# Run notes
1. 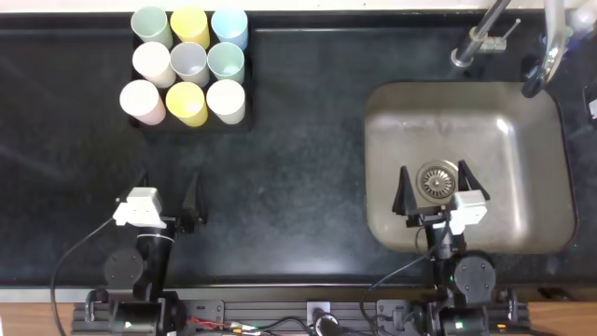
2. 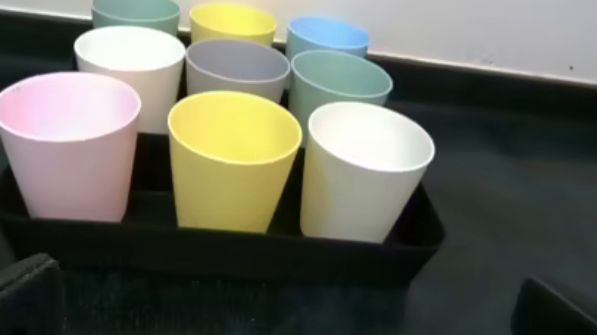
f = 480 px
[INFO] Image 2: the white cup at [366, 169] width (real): 6 centimetres
